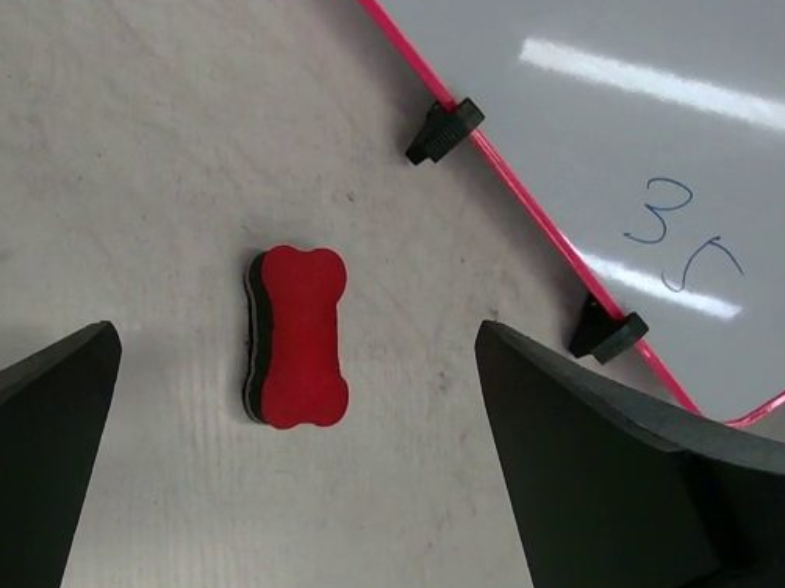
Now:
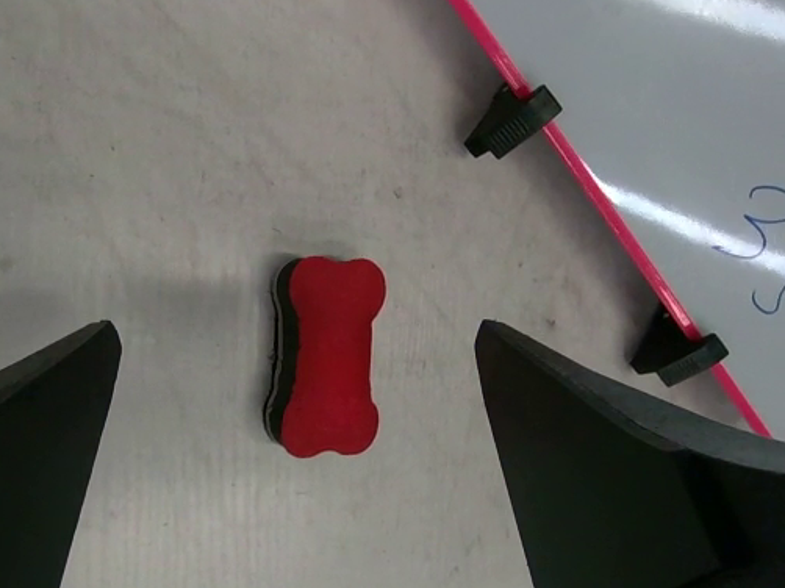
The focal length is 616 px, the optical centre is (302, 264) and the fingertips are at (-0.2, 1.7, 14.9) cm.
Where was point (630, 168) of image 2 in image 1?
[546, 166]
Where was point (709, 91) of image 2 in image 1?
[603, 102]
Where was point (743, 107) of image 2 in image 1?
[632, 114]
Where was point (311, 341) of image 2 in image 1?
[284, 321]
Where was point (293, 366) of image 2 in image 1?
[268, 345]
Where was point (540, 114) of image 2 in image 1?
[466, 123]
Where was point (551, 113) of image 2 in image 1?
[475, 121]
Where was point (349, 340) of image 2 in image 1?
[317, 321]
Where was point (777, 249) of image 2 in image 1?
[676, 233]
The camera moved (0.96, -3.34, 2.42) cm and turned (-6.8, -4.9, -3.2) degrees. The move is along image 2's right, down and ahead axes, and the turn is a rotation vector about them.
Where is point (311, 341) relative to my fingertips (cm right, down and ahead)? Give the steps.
Same point in image 1: (284, 321)
Lens distortion: small
With the camera's turn undone = (284, 321) rotated by (6.8, 4.9, 3.2) degrees = (336, 248)
Disparity in y = 248 - 341 = -93 px
Pixels from centre = 248 - 264 = -16 px
Depth = (focal length × move down - pixels from centre × move ahead) / disparity = (616 × (-3.34) - (-16) × 2.42) / (-93) = (-2057.44 - (-38.72)) / (-93) = -2018.72 / (-93) = 21.7 cm
Right of the camera = (x - centre x) × depth / focal length = (311 - 302) × 21.7 / 616 = 0.3 cm
Down from the camera = (y - centre y) × depth / focal length = (341 - 264) × 21.7 / 616 = 2.7 cm
From the fingertips = (right, down, depth) - fingertips = (0.3, 2.7, 21.7) - (-0.2, 1.7, 14.9) = (0.5, 1.0, 6.8) cm
Would closing now pinch that exact spot? no
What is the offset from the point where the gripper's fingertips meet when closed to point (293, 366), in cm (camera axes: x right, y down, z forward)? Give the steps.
Same point in image 1: (268, 345)
Lens distortion: small
With the camera's turn undone = (268, 345) rotated by (6.8, 4.9, 3.2) degrees = (318, 271)
Disparity in y = 271 - 366 = -95 px
Pixels from centre = 271 - 264 = 7 px
Depth = (focal length × move down - pixels from centre × move ahead) / disparity = (616 × (-3.34) - 7 × 2.42) / (-95) = (-2057.44 - 16.94) / (-95) = -2074.38 / (-95) = 21.8 cm
Right of the camera = (x - centre x) × depth / focal length = (293 - 302) × 21.8 / 616 = -0.3 cm
Down from the camera = (y - centre y) × depth / focal length = (366 - 264) × 21.8 / 616 = 3.6 cm
From the fingertips = (right, down, depth) - fingertips = (-0.3, 3.6, 21.8) - (-0.2, 1.7, 14.9) = (-0.1, 1.9, 6.9) cm
Would closing now pinch that exact spot? no
